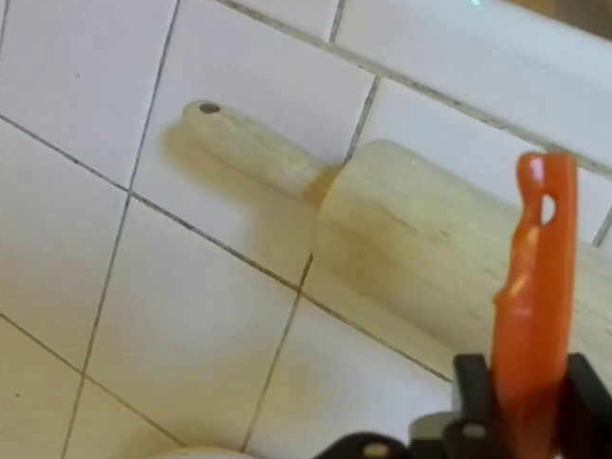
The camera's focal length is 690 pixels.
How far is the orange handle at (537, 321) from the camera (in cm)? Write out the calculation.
Physical span ≈ 1.7 cm
Opposite edges: (495, 317), (569, 325)
Span in the image = sqrt((569 - 495)^2 + (325 - 317)^2) = 74 px
Distance = focal length * physical span / span in the image = 690 * 1.7 / 74 = 15.9 cm
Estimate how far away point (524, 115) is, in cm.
26.7
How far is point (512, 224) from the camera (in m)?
0.23
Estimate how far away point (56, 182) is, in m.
0.38
